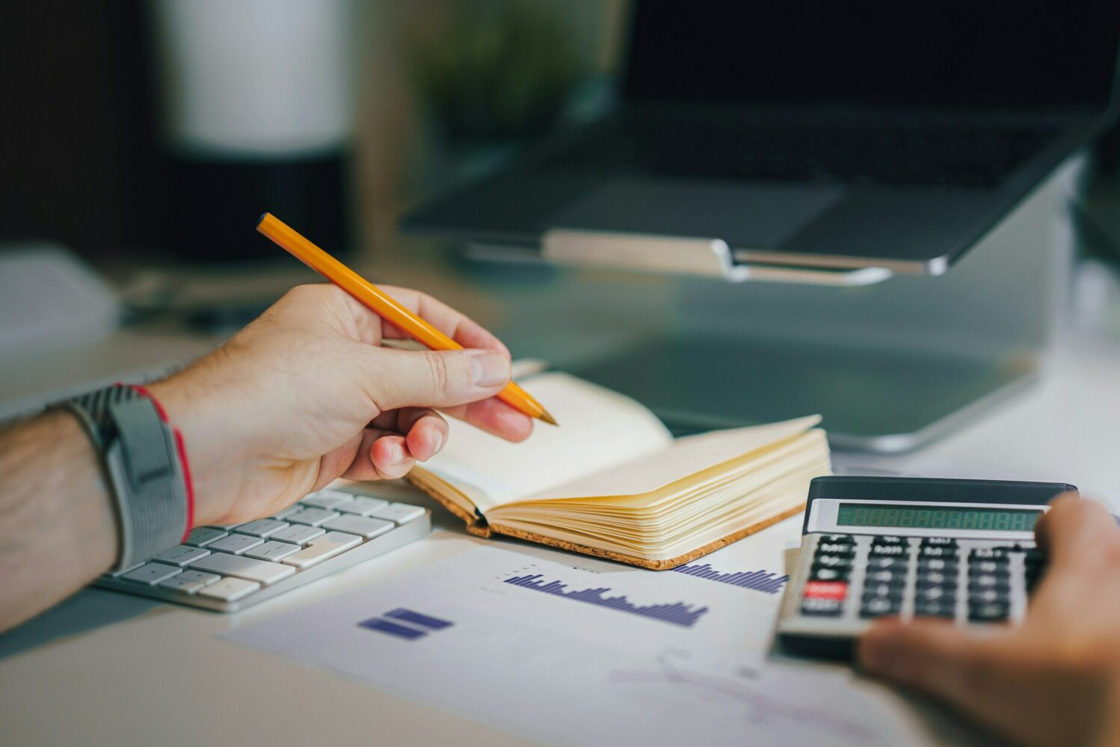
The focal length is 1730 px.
> Depth to the cork-colored notebook cover, please.
Options: 21.2 cm | 102.2 cm | 60.5 cm | 35.8 cm
60.5 cm
> Can you tell if the white keyboard at [272, 552] is closer to the camera than the surface at [985, 26]?
Options: Yes | No
Yes
> The open notebook or the laptop keyboard at [819, 152], farther from camera?
Options: the open notebook | the laptop keyboard
the laptop keyboard
> Need depth of the metal laptop stand from the camera.
Options: 88.2 cm | 49.0 cm
88.2 cm
> How far into the scene is the surface at [1077, 112], counting from the camera?
Options: 80.9 cm | 41.0 cm | 159.3 cm
80.9 cm
> Give the depth of the surface at [1017, 72] relative to the camera.
Options: 41.5 cm | 326.4 cm | 164.1 cm | 82.5 cm
82.5 cm
> Distance of the surface at [437, 497] from the lens?
Options: 91.5 cm | 45.4 cm | 64.4 cm | 130.0 cm
64.4 cm
